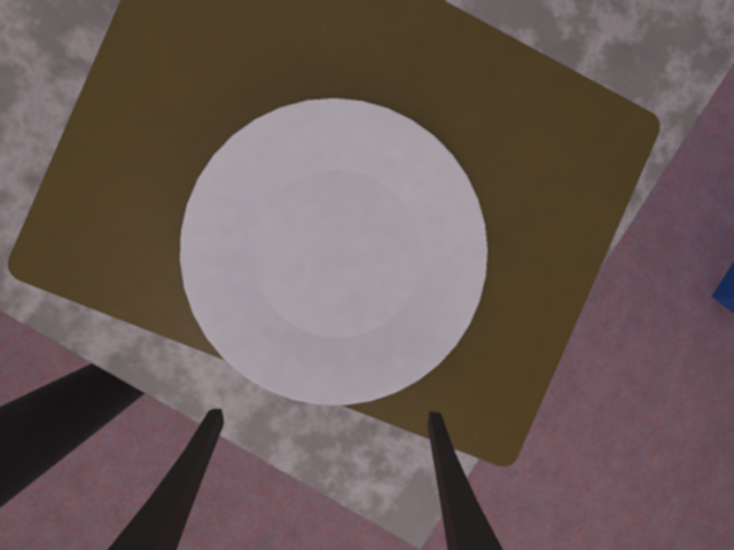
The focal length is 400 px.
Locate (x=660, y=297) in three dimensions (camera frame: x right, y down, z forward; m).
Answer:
(0.933, 0.071, 1.283)

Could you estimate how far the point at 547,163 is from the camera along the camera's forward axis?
0.40 metres

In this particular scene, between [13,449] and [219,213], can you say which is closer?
[219,213]

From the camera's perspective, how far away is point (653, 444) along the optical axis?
4.289 ft

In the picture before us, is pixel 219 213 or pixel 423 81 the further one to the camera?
pixel 423 81

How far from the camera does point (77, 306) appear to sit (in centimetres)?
35.4

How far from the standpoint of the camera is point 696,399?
1.32m

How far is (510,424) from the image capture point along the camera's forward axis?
0.41 meters

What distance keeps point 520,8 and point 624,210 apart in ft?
0.73

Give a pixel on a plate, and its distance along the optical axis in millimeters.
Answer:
(333, 251), 372 millimeters

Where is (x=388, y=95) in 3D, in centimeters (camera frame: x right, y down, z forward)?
(2.0, -16.7, 37.5)

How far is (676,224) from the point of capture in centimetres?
127.7

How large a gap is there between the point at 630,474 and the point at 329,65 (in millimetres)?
1537

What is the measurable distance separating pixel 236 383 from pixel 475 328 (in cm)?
23.3

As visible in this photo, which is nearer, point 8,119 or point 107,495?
point 8,119

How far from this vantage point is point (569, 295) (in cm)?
40.5

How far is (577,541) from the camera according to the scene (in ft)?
4.25

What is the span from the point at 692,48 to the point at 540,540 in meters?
1.40
